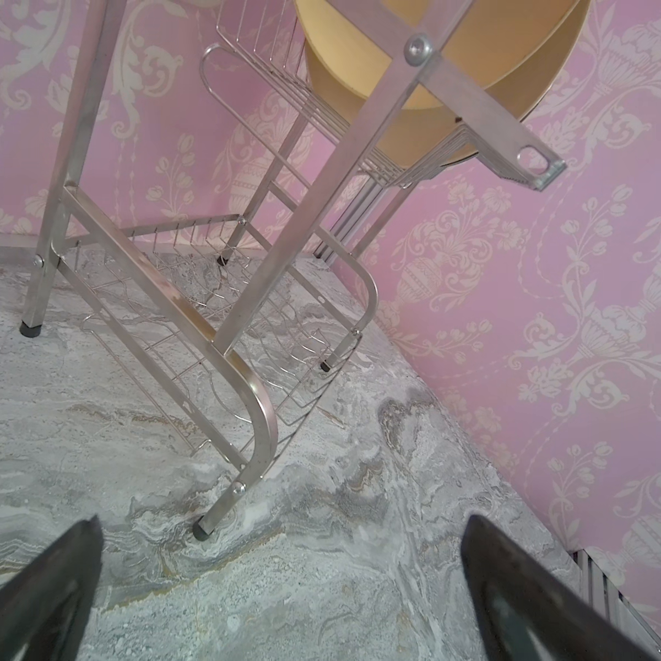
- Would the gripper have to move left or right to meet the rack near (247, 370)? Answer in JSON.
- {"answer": "left"}
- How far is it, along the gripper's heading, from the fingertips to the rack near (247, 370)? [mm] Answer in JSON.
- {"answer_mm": 137}
